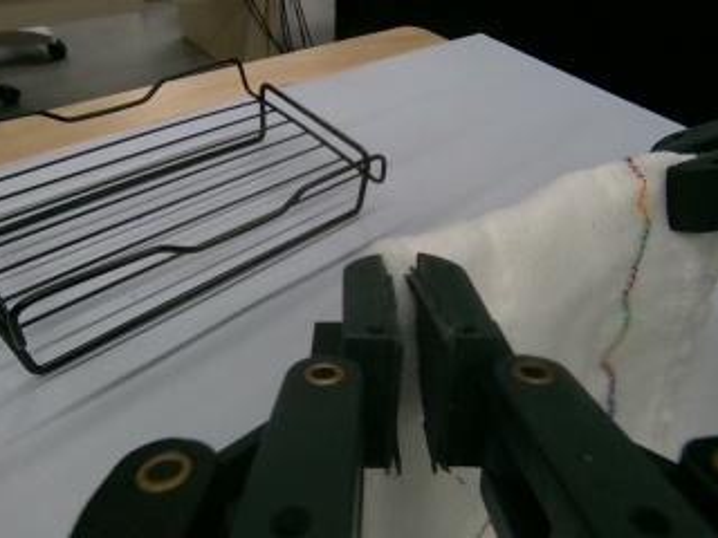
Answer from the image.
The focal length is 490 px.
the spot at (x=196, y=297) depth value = 0.254 m
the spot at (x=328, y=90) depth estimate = 0.434 m
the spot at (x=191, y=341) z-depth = 0.234 m
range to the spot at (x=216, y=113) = 0.385 m
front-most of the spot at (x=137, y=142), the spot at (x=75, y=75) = The spot at (x=137, y=142)
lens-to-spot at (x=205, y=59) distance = 1.815 m
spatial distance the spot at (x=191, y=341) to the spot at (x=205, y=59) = 1.851 m
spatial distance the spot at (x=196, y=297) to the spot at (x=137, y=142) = 0.159 m
